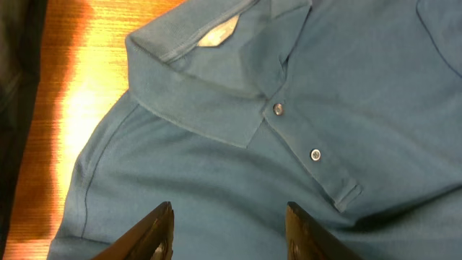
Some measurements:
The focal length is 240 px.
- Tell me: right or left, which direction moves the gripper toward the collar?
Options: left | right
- left
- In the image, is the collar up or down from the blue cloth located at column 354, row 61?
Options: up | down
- down
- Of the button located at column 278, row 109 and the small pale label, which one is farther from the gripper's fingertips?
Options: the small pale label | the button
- the small pale label
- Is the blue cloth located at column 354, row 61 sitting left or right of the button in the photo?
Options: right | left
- right
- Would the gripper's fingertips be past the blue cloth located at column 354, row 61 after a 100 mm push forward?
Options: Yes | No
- No
